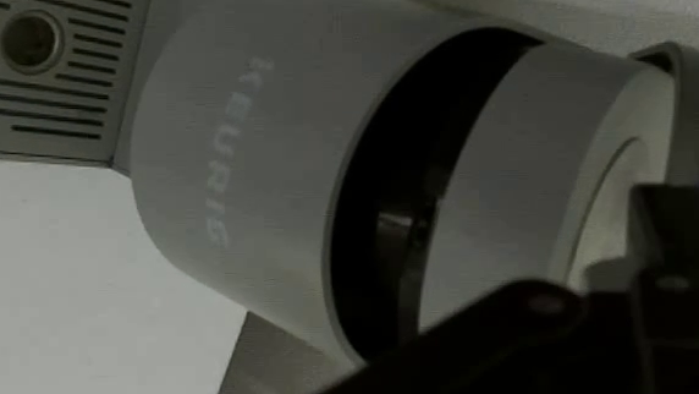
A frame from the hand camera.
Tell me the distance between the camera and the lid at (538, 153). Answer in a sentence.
As far as I can tell, the lid at (538, 153) is 20.1 cm from the camera.

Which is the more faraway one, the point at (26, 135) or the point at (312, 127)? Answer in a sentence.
Of the point at (26, 135) and the point at (312, 127), the more remote from the camera is the point at (26, 135).

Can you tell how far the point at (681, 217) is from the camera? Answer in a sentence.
The point at (681, 217) is at a depth of 14.5 cm.

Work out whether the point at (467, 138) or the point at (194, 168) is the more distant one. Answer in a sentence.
Depth comparison of the point at (467, 138) and the point at (194, 168): the farther is the point at (194, 168).

